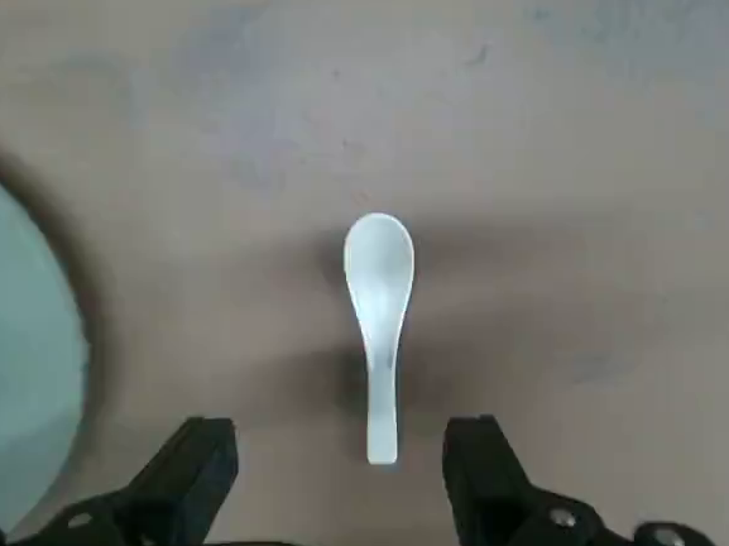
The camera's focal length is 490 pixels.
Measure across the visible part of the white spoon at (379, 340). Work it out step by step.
Actual size ≈ 14.3 cm
Edge pixels: (379, 214), (379, 463)
Size in pixels = 463 − 214 = 249 px
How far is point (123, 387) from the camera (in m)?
0.28
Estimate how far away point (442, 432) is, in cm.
28.4
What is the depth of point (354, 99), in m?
0.25
